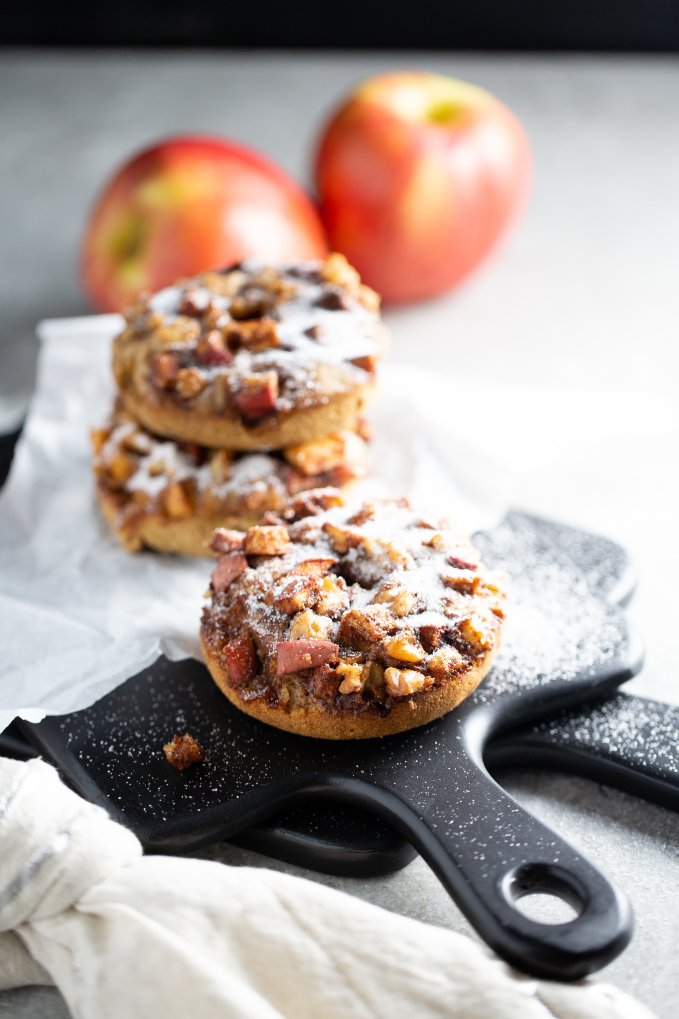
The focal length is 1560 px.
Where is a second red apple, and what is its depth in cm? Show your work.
Position in the image: (421, 179)
Endpoints: (378, 289), (459, 81)
Span in the image = sqrt((459 - 378)^2 + (289 - 81)^2) = 223 px
True span: about 8.4 cm
Depth = focal length * true span / span in the image = 1560 * 8.4 / 223 = 58.8 cm
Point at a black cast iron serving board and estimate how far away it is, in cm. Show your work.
Position in the image: (393, 769)
Endpoints: (62, 769), (637, 667)
Span in the image = sqrt((637 - 62)^2 + (769 - 667)^2) = 584 px
True span: about 13.7 cm
Depth = focal length * true span / span in the image = 1560 * 13.7 / 584 = 36.6 cm
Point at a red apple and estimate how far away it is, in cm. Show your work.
Position in the image: (191, 217)
Endpoints: (83, 246), (301, 191)
Span in the image = sqrt((301 - 83)^2 + (246 - 191)^2) = 225 px
True span: about 8.0 cm
Depth = focal length * true span / span in the image = 1560 * 8.0 / 225 = 55.5 cm
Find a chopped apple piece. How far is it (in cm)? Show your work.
Position in the image: (303, 654)
Endpoints: (277, 659), (338, 649)
Span in the image = sqrt((338 - 277)^2 + (659 - 649)^2) = 62 px
True span: about 1.4 cm
Depth = focal length * true span / span in the image = 1560 * 1.4 / 62 = 35.2 cm
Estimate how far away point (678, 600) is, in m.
0.449
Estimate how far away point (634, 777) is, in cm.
37.1
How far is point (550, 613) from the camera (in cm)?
41.5
